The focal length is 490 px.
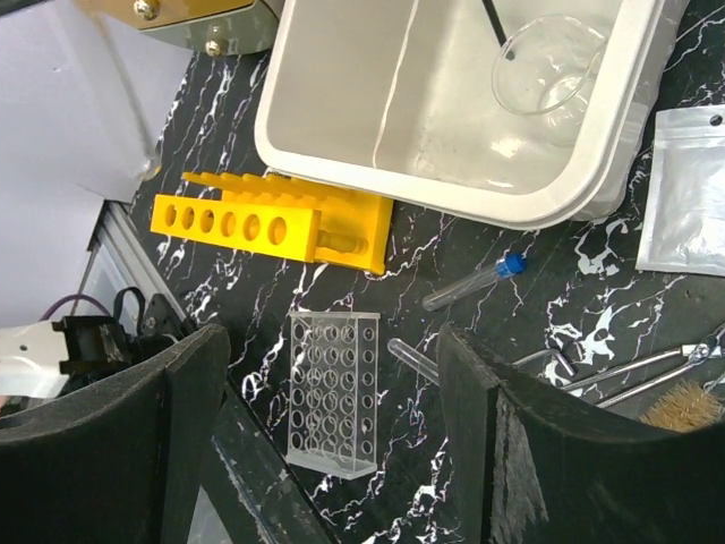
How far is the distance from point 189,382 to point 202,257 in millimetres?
512

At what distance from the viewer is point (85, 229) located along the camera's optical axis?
2.527ft

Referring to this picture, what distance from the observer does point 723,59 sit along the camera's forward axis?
11.18 inches

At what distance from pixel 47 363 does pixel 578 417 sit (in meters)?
0.517

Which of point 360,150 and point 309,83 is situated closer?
point 309,83

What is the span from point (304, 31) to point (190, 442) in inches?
10.94

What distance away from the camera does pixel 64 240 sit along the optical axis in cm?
75.8

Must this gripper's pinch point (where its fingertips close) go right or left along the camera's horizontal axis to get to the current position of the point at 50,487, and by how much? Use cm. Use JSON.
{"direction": "left", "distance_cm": 2.9}

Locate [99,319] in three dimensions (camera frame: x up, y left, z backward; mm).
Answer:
(-51, 285, -524)

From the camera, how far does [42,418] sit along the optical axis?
7.7 cm

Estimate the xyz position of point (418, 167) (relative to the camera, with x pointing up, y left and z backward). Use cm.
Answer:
(8.6, -4.6, -40.5)

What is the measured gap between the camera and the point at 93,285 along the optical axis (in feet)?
2.575

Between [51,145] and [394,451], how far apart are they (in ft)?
2.024

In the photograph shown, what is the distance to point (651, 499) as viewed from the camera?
0.158 feet

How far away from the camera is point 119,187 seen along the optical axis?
0.761 m

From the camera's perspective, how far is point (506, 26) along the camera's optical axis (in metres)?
0.368

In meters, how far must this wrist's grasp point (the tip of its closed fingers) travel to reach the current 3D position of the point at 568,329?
0.229

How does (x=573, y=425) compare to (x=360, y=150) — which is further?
(x=360, y=150)

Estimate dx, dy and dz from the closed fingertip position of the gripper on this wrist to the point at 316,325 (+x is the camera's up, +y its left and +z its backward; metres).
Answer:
(-0.031, 0.033, -0.305)

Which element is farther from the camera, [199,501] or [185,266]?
[185,266]

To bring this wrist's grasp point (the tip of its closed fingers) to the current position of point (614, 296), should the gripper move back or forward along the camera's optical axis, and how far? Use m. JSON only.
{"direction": "forward", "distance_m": 0.159}

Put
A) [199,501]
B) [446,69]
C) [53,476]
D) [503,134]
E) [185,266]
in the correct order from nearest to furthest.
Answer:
[53,476]
[503,134]
[446,69]
[199,501]
[185,266]

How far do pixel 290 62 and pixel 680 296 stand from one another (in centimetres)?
27.5

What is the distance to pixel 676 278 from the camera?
28.9cm

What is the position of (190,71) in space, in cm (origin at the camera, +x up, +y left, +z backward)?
(26.6, 22.9, -65.0)

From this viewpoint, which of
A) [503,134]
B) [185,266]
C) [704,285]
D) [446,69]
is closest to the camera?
[704,285]

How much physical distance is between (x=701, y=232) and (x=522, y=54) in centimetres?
17.4
